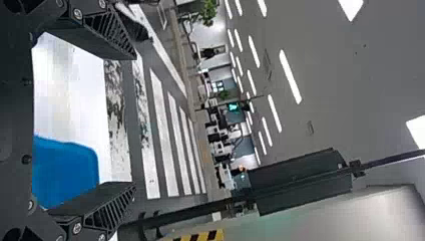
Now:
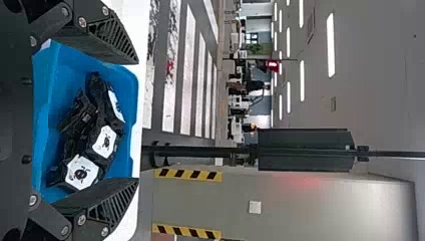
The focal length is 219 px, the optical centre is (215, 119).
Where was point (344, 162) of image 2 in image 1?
[342, 182]
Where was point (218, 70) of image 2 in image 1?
[193, 122]
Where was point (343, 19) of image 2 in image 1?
[294, 52]
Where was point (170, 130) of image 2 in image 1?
[157, 195]
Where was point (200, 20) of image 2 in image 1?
[165, 80]
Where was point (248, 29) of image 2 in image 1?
[212, 79]
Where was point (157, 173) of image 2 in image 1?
out of view
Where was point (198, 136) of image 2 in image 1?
[189, 194]
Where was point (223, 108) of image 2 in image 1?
[207, 158]
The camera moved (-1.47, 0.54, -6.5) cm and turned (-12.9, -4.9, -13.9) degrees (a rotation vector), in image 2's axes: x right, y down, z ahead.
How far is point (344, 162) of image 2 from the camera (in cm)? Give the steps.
Same point in image 1: (342, 182)
Lens distortion: small
Without the rotation = (342, 182) rotated by (12.9, 4.9, 13.9) degrees = (347, 164)
Shift in x = 347 - 344 = 3 px, too small to triangulate
Depth ≈ 164.4 cm
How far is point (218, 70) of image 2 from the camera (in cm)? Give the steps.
Same point in image 1: (193, 122)
Lens distortion: small
Without the rotation = (193, 122) rotated by (12.9, 4.9, 13.9) degrees = (217, 69)
Shift in x = 217 - 218 = -1 px, too small to triangulate
Depth ≈ 715.5 cm
